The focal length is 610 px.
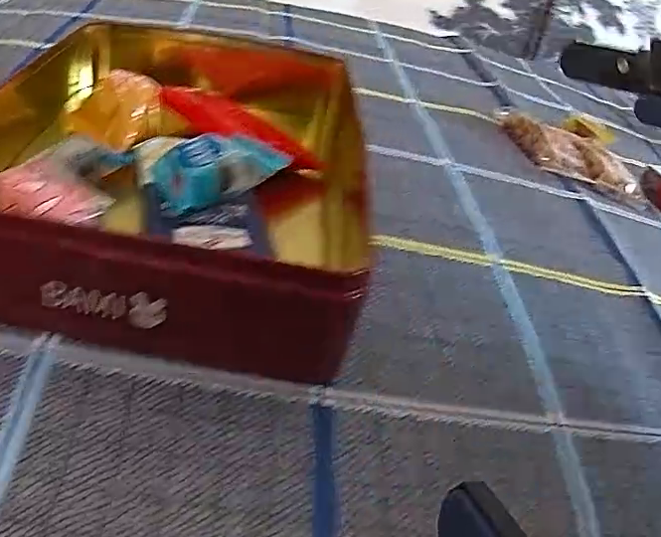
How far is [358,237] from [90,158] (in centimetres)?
13.8

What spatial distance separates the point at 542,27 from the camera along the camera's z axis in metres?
0.883

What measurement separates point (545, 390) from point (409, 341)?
6.6 centimetres

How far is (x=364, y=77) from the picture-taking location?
0.526 m

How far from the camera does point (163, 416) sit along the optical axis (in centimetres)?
19.6

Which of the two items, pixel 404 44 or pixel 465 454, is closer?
pixel 465 454

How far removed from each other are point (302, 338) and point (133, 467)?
72 millimetres

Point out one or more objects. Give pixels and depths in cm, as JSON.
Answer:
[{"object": "table", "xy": [401, 534], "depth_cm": 18.3}, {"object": "red tin", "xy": [142, 305], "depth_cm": 20.1}]

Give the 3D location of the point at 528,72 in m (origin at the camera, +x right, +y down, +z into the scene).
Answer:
(0.256, -0.244, 0.715)

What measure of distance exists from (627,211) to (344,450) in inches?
13.96

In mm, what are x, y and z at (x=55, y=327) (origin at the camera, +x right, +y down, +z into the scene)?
(-101, 21, 208)

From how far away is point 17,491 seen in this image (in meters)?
0.157

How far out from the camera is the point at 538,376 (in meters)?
0.263

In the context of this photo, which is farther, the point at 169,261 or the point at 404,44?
the point at 404,44

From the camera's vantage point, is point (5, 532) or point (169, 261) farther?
point (169, 261)

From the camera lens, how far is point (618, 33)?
2.956 feet

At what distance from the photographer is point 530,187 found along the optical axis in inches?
16.73

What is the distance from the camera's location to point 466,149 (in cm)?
44.7
